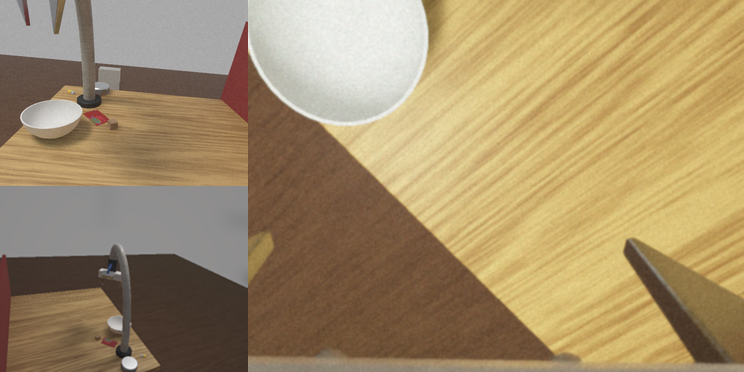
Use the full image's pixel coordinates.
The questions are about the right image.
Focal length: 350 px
Prompt: What forward distance along the gripper's pointing direction separates the fingertips from the bowl at <336, 27>?
Response: The bowl at <336, 27> is 0.272 m ahead.

Prompt: You're looking through the wrist camera. How would you move to aim straight at the bowl at <336, 27>?
Response: 0.108 m to the left and 0.043 m up, then it's aligned.

